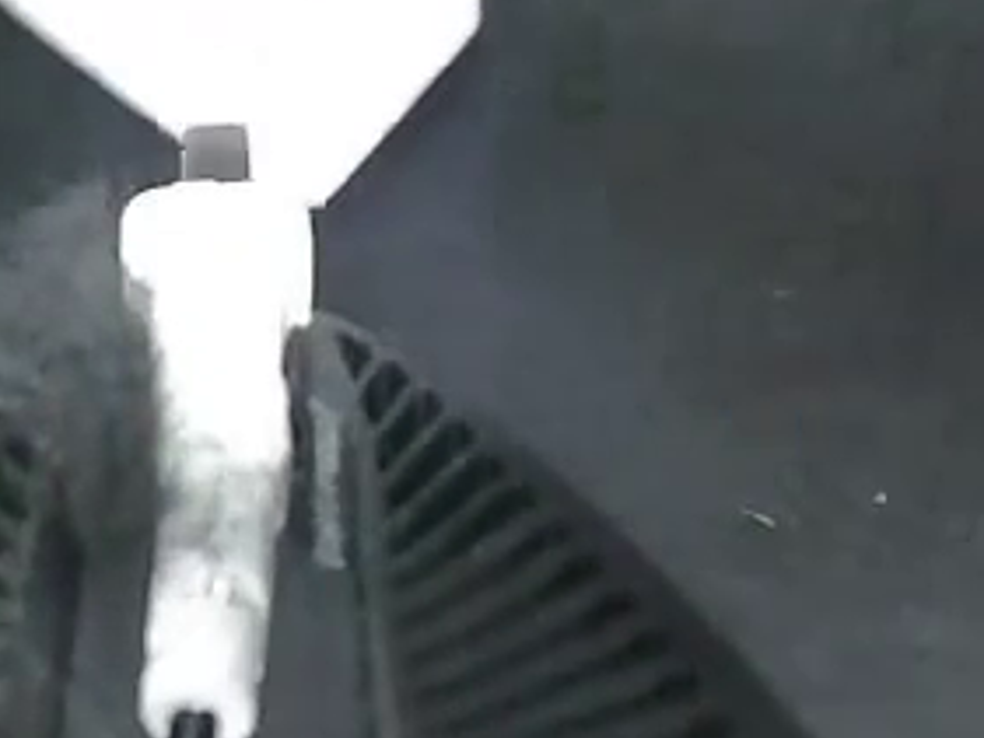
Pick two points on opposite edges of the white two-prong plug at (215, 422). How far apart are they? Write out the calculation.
Real span ≈ 4.1 cm
Opposite edges: (215, 183), (215, 722)
Apparent span = 722 − 183 = 539 px
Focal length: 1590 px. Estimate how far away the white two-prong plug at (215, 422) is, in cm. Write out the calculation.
Depth = focal length × real span ÷ apparent span = 1590 × 4.1 ÷ 539 = 12.1 cm
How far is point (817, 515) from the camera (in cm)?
18.8
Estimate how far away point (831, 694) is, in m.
0.198
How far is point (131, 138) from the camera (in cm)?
17.5
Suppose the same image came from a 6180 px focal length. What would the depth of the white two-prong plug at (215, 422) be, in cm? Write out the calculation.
Depth = focal length × real span ÷ apparent span = 6180 × 4.1 ÷ 539 = 47.0 cm
